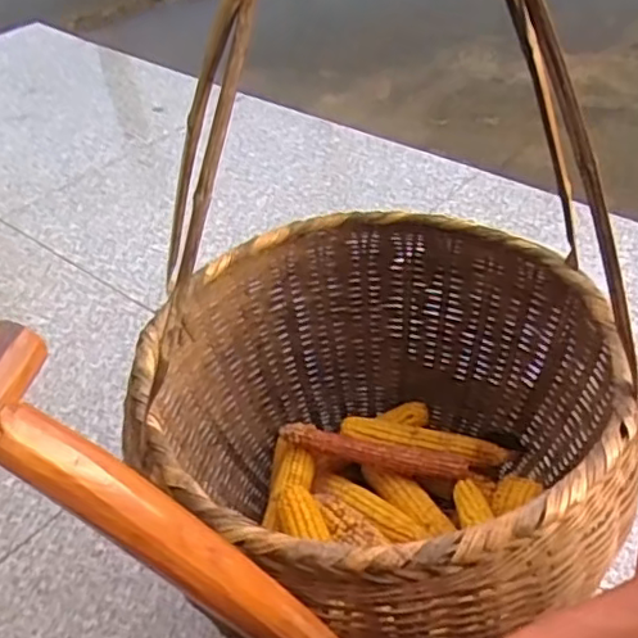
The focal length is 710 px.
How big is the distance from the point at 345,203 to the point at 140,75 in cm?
92.6

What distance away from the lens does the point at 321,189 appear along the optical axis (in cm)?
169.0

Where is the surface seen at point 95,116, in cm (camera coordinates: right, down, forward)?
(-62.0, -56.4, 197.4)

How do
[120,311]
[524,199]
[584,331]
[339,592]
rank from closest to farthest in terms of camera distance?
[339,592], [584,331], [120,311], [524,199]

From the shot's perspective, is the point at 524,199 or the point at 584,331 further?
the point at 524,199

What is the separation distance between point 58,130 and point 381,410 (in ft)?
4.381

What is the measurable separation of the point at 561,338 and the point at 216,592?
2.000 ft

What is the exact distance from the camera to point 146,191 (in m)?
1.711

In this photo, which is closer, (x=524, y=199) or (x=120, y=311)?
(x=120, y=311)

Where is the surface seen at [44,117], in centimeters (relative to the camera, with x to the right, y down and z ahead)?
(-77.0, -56.6, 200.1)

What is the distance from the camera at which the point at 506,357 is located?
984 mm

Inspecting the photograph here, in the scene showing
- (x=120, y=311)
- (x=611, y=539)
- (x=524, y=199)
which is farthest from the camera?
(x=524, y=199)

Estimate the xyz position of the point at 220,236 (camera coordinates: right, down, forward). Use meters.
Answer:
(-0.215, -0.180, 1.559)

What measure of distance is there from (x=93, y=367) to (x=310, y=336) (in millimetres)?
456

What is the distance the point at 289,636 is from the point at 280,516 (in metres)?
0.396

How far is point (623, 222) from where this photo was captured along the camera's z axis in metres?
1.483

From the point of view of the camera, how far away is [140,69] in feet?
7.150

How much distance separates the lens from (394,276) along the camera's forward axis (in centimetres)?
101.9

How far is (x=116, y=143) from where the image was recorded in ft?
6.184

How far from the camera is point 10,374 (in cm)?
38.4

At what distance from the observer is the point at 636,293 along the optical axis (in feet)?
4.359

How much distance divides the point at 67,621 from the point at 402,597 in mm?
583

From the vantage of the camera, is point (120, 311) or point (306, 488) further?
point (120, 311)
